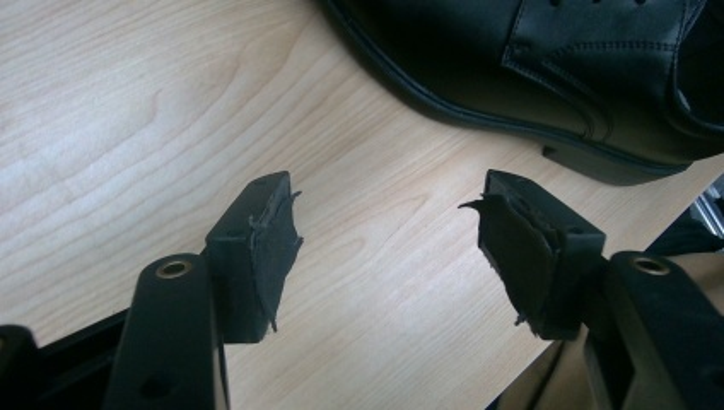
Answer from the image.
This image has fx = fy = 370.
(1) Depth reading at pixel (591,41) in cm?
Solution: 17
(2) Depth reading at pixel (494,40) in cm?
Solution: 18
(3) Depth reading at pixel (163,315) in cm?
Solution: 6
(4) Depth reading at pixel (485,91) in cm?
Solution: 20
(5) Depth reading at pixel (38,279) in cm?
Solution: 18
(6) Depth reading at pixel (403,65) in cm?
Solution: 21
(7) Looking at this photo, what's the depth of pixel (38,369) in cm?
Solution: 6
